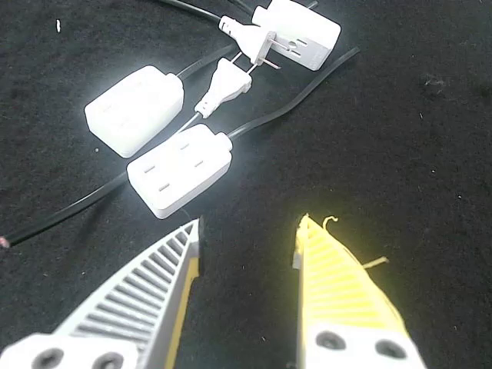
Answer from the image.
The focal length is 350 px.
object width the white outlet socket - 32 mm
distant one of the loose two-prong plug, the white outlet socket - The loose two-prong plug
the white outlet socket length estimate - 57 mm
